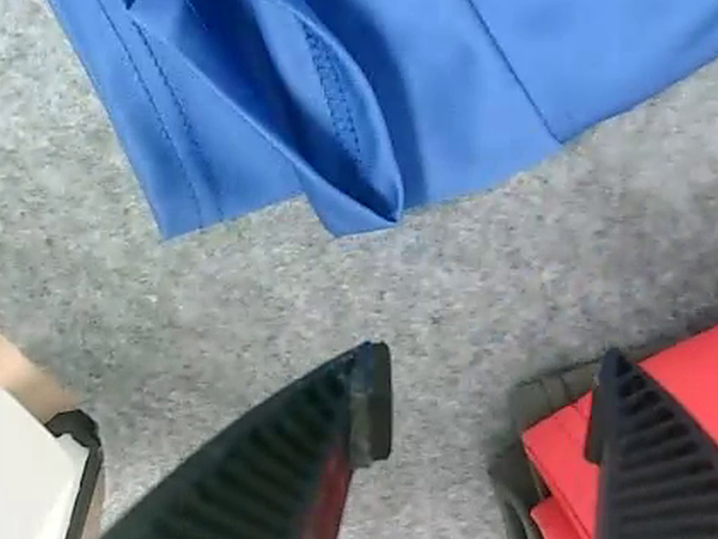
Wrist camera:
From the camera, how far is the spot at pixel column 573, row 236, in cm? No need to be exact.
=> 23 cm
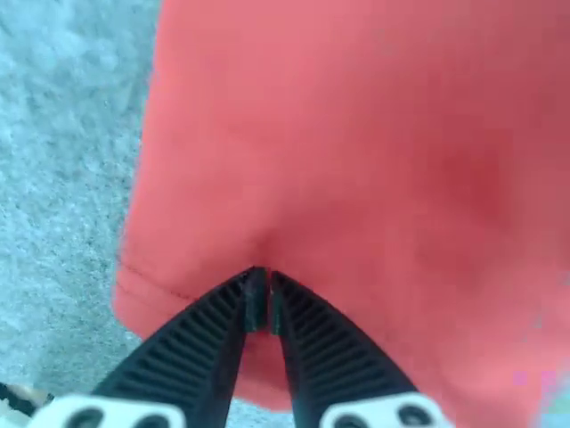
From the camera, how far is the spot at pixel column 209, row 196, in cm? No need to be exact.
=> 14 cm
